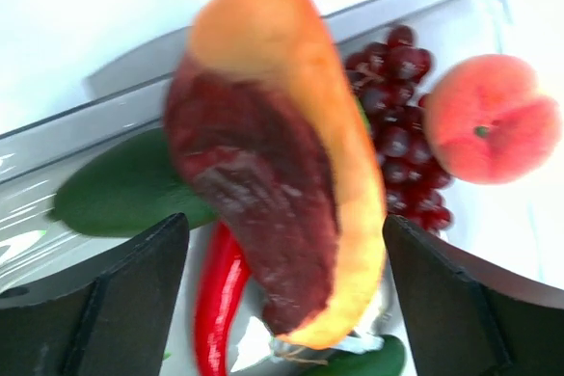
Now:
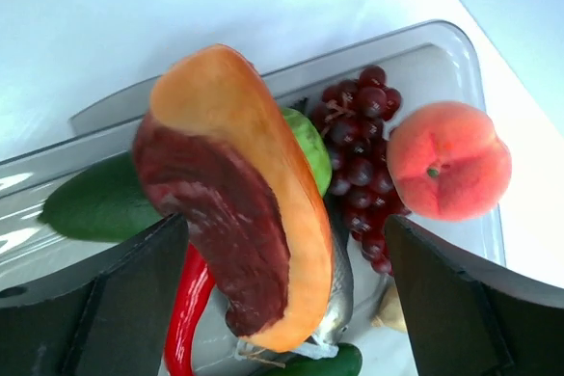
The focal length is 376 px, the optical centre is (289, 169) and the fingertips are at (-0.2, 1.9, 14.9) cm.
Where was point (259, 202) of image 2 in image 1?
[309, 169]
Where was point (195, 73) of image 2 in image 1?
out of view
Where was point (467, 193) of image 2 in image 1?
[522, 148]
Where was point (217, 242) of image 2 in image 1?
[257, 224]
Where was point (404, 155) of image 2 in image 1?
[448, 116]
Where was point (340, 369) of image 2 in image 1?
[387, 362]
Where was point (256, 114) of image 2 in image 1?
[316, 49]
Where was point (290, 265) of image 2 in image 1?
[339, 244]
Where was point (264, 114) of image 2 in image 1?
[324, 50]
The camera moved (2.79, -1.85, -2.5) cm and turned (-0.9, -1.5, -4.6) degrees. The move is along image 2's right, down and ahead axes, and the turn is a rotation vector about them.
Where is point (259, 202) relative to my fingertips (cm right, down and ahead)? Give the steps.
Match in image 1: (309, 169)
Lens distortion: small
With the camera's turn undone = (309, 169) rotated by (0.9, 1.5, 4.6) degrees = (319, 165)
Parallax in x = 319 - 259 = 60 px
Pixels from centre = 319 - 289 = 30 px
Depth = (focal length * move right - pixels from centre * move ahead) / parallax = (376 * 2.79 - 30 * (-2.5)) / 60 = (1049.04 - (-75)) / 60 = 1124.04 / 60 = 18.7 cm
Right of the camera = (x - centre x) * depth / focal length = (259 - 289) * 18.7 / 376 = -1.5 cm
Down from the camera = (y - centre y) * depth / focal length = (202 - 169) * 18.7 / 376 = 1.6 cm
Offset = (right, down, depth) - fingertips = (-1.5, 1.6, 18.7) - (-0.2, 1.9, 14.9) = (-1.3, -0.3, 3.8) cm
If I closed now, would that point be between the fingertips? no
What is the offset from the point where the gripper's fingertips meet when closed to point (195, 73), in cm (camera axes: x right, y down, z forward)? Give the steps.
Match in image 1: out of view, so can't triangulate
Depth by eye: about 13.5 cm
Right of the camera = (x - centre x) * depth / focal length = (195 - 289) * 13.5 / 376 = -3.4 cm
Down from the camera = (y - centre y) * depth / focal length = (73 - 169) * 13.5 / 376 = -3.4 cm
Offset = (right, down, depth) - fingertips = (-3.4, -3.4, 13.5) - (-0.2, 1.9, 14.9) = (-3.2, -5.3, -1.4) cm
If I closed now, would that point be between the fingertips? no
